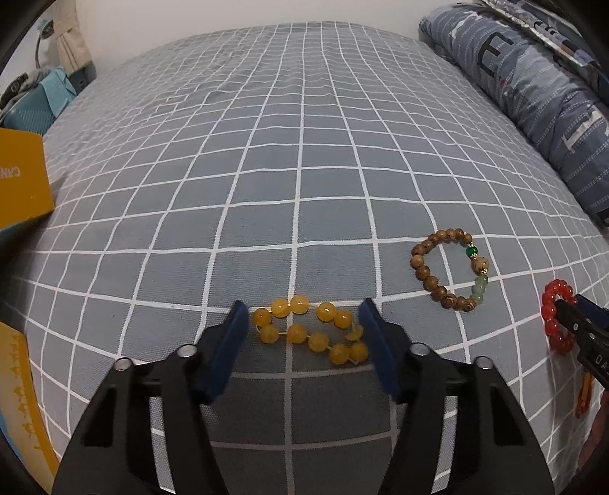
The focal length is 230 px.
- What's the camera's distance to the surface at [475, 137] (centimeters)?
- The surface at [475, 137] sits about 24.6 centimeters away.
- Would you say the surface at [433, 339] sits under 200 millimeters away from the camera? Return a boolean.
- True
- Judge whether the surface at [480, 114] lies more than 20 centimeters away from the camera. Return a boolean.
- True
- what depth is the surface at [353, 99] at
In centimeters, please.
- It's roughly 27.9 centimeters from the lens.
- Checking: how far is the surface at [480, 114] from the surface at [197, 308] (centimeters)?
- Straight line: 55.9 centimeters.
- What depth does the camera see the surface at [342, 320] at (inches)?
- Its depth is about 4.3 inches.
